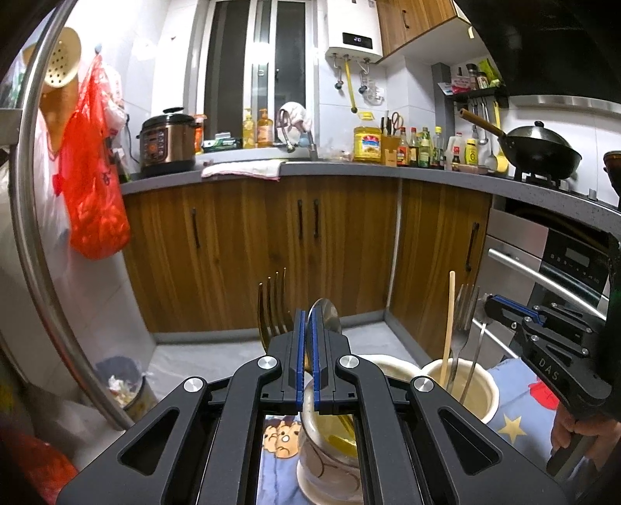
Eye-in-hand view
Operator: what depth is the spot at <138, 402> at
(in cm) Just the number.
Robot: 41.5
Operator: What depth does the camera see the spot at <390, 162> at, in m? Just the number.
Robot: 1.255
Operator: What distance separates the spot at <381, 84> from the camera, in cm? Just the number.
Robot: 123.0
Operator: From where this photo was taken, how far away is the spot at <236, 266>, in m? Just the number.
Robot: 0.917
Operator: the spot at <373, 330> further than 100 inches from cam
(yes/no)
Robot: no
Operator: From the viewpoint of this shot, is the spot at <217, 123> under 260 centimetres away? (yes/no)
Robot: yes
